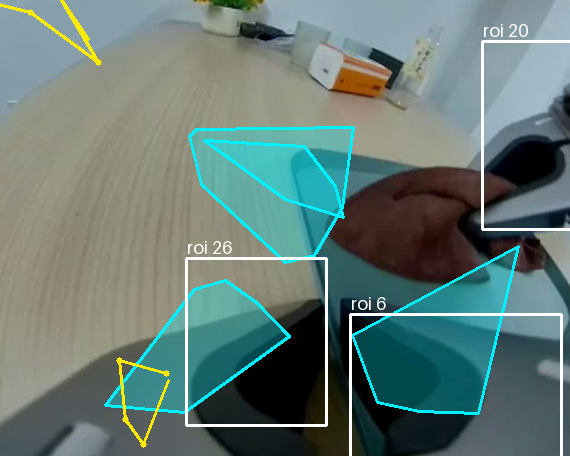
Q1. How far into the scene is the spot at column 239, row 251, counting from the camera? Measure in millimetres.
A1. 132

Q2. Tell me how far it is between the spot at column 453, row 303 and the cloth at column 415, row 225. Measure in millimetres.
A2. 68

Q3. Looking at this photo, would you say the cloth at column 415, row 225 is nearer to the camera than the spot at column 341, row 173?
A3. Yes.

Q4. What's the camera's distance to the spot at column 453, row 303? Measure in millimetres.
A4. 134

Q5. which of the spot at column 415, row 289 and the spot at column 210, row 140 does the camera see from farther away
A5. spot at column 210, row 140

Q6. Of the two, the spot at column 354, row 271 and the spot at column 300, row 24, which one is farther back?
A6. spot at column 300, row 24

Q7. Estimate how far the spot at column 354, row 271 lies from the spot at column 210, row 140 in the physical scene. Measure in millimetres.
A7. 159

